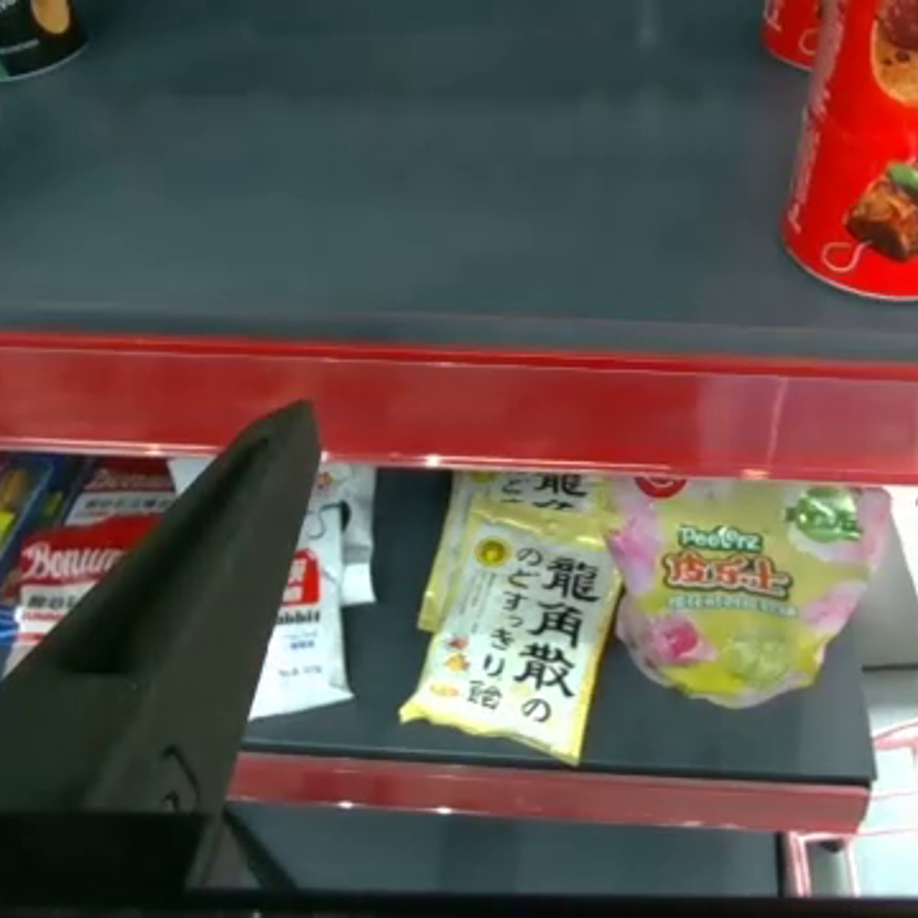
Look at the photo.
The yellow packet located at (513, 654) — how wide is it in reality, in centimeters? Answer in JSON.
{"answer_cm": 12}
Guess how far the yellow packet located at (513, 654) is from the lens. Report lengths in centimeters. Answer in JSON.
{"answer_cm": 61}
